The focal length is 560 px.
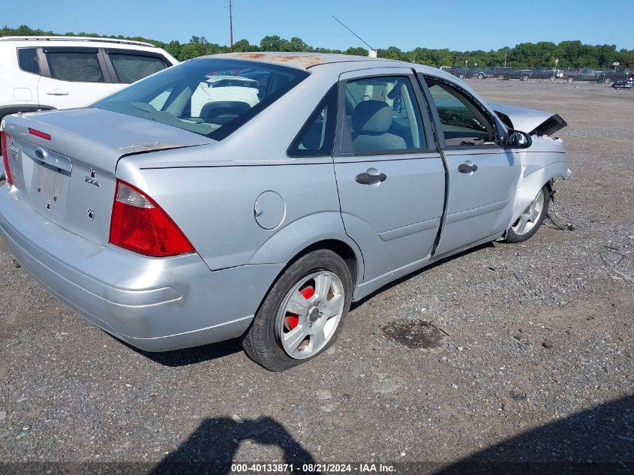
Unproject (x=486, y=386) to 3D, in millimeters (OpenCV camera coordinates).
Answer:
(965, 850, 3166)

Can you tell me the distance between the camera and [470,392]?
122 inches

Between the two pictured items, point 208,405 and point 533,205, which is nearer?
point 208,405

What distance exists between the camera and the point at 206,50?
34.8 meters

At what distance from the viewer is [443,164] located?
3.80 meters

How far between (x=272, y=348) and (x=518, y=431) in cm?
134

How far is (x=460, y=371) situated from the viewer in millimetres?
3299

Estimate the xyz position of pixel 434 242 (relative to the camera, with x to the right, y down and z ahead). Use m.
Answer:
(0.85, 0.03, 4.02)

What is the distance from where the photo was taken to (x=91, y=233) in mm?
2633

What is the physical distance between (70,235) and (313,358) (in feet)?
5.06

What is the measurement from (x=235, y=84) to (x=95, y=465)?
2241 millimetres

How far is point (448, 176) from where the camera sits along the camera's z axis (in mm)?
3836

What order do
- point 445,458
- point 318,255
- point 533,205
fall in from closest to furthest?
point 445,458
point 318,255
point 533,205

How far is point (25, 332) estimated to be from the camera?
138 inches

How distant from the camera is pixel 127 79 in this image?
27.0ft

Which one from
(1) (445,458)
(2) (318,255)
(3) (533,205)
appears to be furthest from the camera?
(3) (533,205)

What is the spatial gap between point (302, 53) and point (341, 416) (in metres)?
2.45

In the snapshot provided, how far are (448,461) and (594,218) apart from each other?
16.0ft

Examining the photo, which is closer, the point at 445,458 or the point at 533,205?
the point at 445,458

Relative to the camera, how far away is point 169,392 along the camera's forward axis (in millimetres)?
3000

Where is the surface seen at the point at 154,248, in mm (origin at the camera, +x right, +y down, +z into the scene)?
(-714, 46, 2439)

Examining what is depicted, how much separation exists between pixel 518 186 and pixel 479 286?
977mm

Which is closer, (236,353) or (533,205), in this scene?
(236,353)
